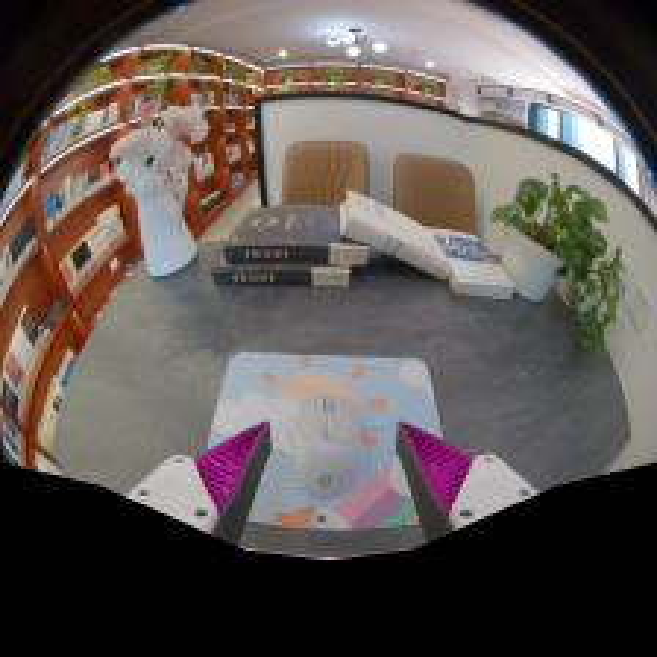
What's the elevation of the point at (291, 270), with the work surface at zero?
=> 28 mm
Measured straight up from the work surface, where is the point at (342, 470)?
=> 24 mm
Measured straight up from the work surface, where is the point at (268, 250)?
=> 56 mm
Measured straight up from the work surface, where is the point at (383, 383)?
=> 0 mm
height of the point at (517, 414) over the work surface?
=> 0 mm
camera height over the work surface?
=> 262 mm
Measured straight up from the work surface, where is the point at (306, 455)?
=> 34 mm
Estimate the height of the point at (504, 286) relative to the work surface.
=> 27 mm
